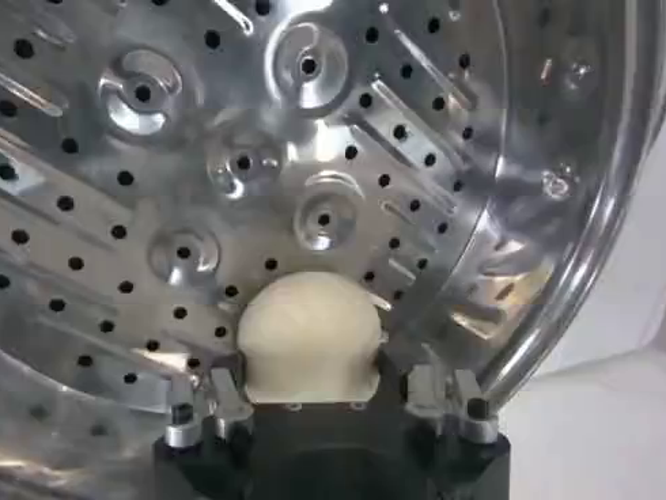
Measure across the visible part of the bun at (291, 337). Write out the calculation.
Physical size ≈ 6.7 cm
Edge pixels: (237, 339), (382, 336)
Size in pixels = sqrt((382 - 237)^2 + (339 - 336)^2) = 145 px
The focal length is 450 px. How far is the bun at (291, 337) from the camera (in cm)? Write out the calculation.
Distance = focal length * physical size / size in pixels = 450 * 6.7 / 145 = 20.8 cm
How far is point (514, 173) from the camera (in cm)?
23.1
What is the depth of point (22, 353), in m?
0.21
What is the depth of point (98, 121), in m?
0.18
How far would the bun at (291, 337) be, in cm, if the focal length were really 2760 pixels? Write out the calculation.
Distance = focal length * physical size / size in pixels = 2760 * 6.7 / 145 = 127.5 cm
